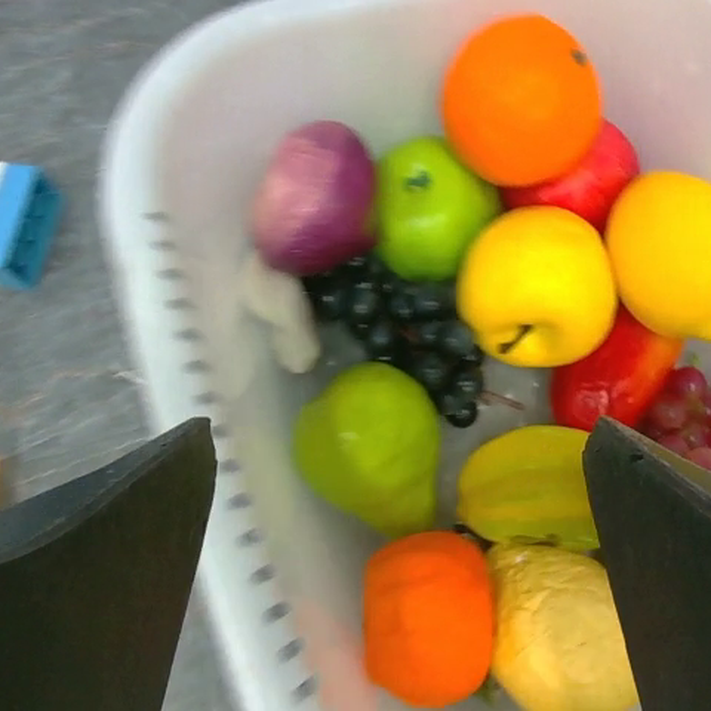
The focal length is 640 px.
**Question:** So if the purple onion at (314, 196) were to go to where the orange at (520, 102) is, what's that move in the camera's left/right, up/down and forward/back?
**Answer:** right by 9.0 centimetres, then up by 4.4 centimetres, then forward by 0.9 centimetres

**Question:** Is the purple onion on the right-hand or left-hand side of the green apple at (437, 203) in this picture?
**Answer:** left

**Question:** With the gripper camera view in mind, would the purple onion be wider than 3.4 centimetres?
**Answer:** yes

